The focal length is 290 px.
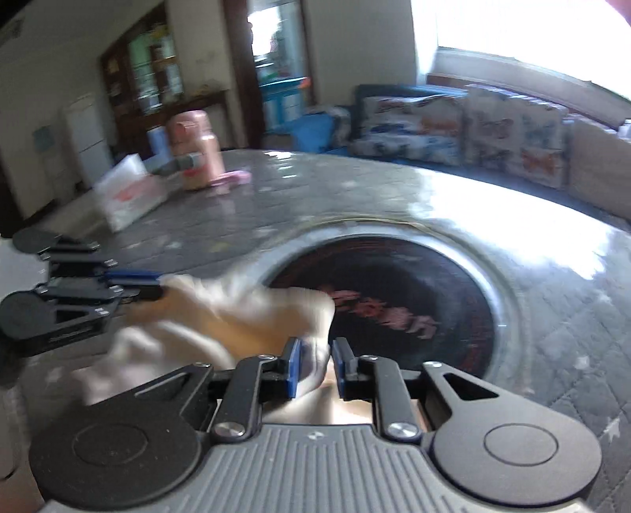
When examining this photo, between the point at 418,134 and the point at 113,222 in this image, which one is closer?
the point at 113,222

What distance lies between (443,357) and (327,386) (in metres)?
0.124

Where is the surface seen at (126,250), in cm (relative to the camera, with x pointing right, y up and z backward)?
(-31.4, 3.8, -41.1)

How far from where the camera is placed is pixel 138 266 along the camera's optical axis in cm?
37.0

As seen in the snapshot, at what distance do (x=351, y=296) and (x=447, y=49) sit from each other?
2.596 meters

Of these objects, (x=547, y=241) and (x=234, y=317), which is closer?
(x=234, y=317)

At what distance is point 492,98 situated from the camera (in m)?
1.191

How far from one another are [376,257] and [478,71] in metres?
2.389

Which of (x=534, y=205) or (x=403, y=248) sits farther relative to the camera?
(x=534, y=205)

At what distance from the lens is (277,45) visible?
10.553 ft

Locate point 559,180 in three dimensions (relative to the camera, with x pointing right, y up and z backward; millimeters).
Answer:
(1342, 509, -1136)

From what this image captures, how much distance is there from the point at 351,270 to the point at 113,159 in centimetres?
529.4

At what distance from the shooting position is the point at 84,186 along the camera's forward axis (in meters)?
3.331

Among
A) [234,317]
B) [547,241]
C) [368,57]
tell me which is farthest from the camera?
[368,57]

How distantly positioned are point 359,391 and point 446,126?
174.4 centimetres

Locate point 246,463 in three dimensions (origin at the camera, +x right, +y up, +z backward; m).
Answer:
(-0.013, -0.035, -0.045)

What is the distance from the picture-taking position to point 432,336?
24.0cm

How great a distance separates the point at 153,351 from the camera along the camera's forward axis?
0.182 meters

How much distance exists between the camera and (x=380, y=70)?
1.615m

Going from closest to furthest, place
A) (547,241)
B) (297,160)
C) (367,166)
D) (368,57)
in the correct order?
(547,241)
(367,166)
(297,160)
(368,57)

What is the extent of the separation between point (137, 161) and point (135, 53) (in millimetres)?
4632

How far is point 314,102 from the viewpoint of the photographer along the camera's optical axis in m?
2.003

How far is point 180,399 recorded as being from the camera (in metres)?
0.065
